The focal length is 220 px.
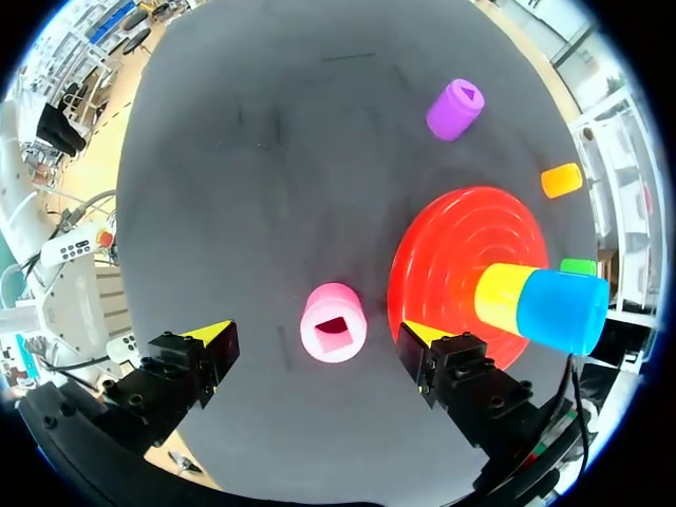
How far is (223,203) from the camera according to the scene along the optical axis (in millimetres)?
168

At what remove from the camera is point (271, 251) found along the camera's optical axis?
16.5cm

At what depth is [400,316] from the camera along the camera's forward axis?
0.461 ft

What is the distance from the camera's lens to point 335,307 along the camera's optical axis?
0.110 m

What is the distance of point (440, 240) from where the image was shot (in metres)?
0.138

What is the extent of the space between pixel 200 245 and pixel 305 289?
0.321 ft

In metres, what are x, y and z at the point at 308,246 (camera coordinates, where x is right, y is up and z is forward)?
(-0.012, 0.000, 0.164)

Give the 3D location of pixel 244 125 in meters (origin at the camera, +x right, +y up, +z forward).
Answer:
(-0.072, 0.109, 0.169)

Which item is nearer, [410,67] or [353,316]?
[353,316]

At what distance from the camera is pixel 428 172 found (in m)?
0.160

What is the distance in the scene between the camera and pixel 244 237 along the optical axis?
16.7cm

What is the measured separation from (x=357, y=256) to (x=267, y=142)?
11.8cm

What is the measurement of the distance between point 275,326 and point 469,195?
17.9 centimetres

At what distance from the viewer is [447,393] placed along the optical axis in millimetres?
54

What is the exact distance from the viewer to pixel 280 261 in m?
0.165

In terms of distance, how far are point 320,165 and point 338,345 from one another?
0.128 meters

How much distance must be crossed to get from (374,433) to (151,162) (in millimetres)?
364

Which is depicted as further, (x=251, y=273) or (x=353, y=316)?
(x=251, y=273)

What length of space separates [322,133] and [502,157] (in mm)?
177

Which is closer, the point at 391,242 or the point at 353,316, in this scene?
the point at 353,316

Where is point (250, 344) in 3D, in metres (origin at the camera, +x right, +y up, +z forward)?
(-0.062, -0.081, 0.166)
